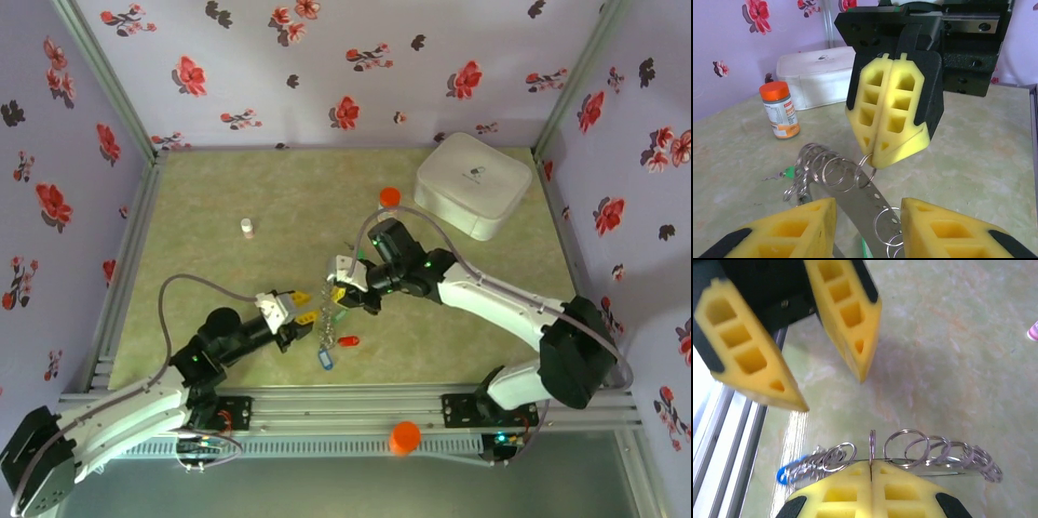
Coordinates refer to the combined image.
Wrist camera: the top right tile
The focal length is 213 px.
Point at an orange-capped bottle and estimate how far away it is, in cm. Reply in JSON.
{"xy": [779, 110], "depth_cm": 39.7}
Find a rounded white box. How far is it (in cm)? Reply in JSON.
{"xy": [820, 72], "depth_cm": 51.2}
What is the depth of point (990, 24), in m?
0.109
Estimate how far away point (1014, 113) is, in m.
0.470
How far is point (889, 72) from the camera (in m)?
0.121
